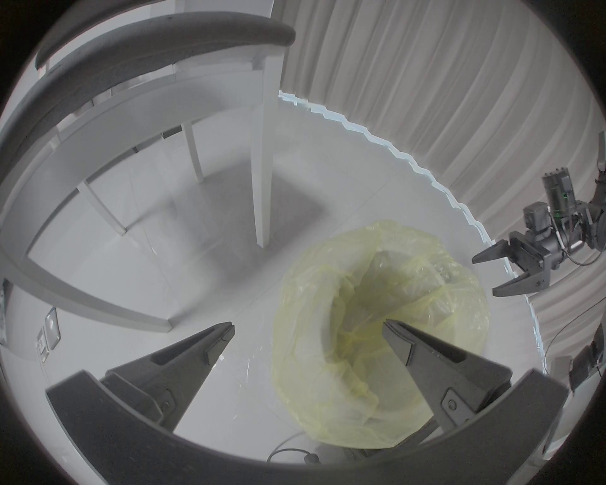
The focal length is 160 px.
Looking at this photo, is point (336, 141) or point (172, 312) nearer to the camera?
point (172, 312)

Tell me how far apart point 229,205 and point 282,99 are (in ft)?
4.863

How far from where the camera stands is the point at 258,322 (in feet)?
1.147

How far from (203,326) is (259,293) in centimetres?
15.8

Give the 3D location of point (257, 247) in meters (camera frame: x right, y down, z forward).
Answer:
(-0.131, 0.011, 0.444)

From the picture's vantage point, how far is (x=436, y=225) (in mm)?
691

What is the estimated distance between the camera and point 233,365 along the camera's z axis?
289 mm

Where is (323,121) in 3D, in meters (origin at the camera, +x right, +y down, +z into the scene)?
(0.149, -0.943, 1.080)

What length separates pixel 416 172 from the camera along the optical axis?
37.92 inches

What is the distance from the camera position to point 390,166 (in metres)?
0.886

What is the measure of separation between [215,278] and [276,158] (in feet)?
1.854

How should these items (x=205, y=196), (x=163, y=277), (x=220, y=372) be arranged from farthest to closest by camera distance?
(x=205, y=196) > (x=163, y=277) > (x=220, y=372)

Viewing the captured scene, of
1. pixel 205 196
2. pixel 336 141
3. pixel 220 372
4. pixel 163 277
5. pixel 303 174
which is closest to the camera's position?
pixel 220 372

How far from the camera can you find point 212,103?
0.111 meters

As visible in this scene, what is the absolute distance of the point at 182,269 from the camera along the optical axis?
36.8cm

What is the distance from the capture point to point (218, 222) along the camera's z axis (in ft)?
1.510

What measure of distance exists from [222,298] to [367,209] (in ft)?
1.917

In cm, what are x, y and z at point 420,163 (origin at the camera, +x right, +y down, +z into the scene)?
(84.1, -57.7, 95.1)

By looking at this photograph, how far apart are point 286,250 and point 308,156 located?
0.534 m

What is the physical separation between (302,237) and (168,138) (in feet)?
3.184

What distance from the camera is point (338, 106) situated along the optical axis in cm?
111.7

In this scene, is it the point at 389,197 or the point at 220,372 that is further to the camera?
the point at 389,197

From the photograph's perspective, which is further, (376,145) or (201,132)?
(376,145)
